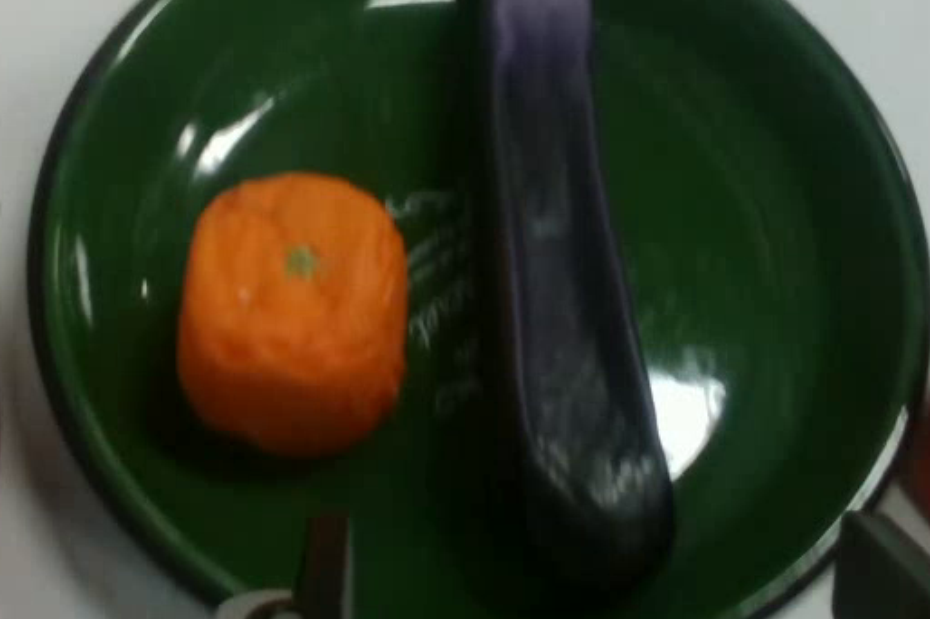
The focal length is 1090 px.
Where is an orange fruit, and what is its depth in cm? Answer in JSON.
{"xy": [292, 324], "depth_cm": 23.9}
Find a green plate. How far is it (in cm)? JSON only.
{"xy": [312, 44], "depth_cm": 31.7}
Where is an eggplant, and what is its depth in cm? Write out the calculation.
Location: (581, 442)
Endpoints: (493, 260), (618, 241)
Apparent size = √((618 - 493)² + (260 - 241)²) = 126 px
Actual size ≈ 3.1 cm
Distance = focal length · actual size / apparent size = 1090 · 3.1 / 126 = 26.8 cm
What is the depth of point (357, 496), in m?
0.274
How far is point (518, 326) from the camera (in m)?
0.258
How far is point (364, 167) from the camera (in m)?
0.309
